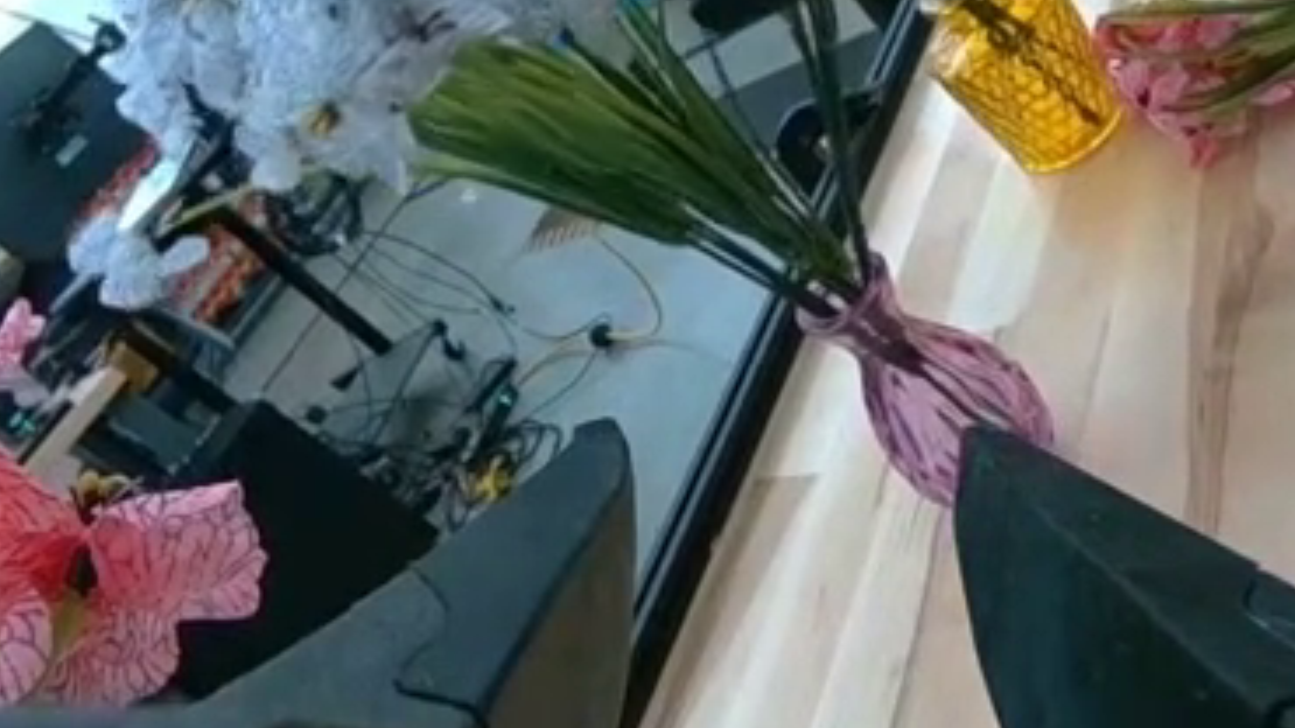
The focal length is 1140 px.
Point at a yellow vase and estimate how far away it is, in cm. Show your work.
Pixel: (1027, 64)
Edges: (950, 97), (1086, 24)
Size in the image = √((1086 − 950)² + (97 − 24)²) = 154 px
True size ≈ 6.9 cm
Depth = focal length × true size ÷ size in the image = 1140 × 6.9 ÷ 154 = 51.1 cm
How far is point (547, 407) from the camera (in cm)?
294.7
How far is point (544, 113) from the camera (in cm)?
32.3
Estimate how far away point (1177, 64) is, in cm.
47.5
